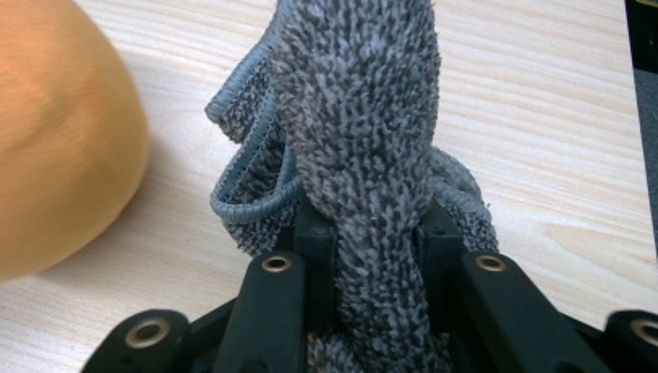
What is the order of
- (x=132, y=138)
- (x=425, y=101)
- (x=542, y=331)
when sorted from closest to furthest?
1. (x=542, y=331)
2. (x=425, y=101)
3. (x=132, y=138)

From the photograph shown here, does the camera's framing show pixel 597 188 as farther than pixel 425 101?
Yes

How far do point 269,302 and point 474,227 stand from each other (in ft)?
0.205

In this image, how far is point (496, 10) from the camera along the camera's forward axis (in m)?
0.245

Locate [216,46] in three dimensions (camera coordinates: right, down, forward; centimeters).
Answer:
(-7.0, -8.7, 21.7)

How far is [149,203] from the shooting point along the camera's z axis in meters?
0.173

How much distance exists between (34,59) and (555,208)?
0.229m

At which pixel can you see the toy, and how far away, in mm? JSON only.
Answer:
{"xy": [44, 137], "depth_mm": 110}

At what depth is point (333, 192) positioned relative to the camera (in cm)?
7.5

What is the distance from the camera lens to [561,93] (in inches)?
8.52

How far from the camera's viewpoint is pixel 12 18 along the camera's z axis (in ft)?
0.356

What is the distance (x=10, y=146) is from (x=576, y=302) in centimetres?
22.9

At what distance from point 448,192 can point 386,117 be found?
44 millimetres

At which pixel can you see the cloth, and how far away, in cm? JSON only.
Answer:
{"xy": [370, 112], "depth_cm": 6.9}

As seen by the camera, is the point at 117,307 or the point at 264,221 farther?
the point at 117,307

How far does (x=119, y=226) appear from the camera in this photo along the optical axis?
16.8 centimetres

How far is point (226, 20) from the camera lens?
226mm

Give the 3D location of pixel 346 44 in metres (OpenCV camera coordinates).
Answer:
(0.003, -0.027, 0.066)

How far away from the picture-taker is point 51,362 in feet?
0.470
